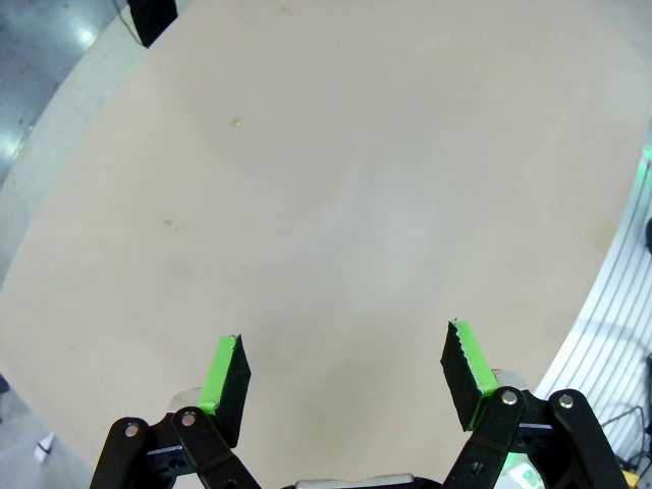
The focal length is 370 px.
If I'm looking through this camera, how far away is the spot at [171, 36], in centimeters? The depth of the spot at [171, 36] is 37.9 cm.
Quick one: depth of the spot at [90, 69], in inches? Seen from the camera, the spot at [90, 69] lies at a depth of 51.4 in.
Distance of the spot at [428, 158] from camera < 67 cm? yes
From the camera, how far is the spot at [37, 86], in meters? The spot at [37, 86] sits 1.307 m from the camera.
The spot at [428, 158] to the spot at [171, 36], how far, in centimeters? From the spot at [428, 158] to the spot at [171, 36] it is 34.5 cm.
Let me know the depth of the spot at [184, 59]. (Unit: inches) The distance between the lens and the spot at [184, 59] is 14.9 in.
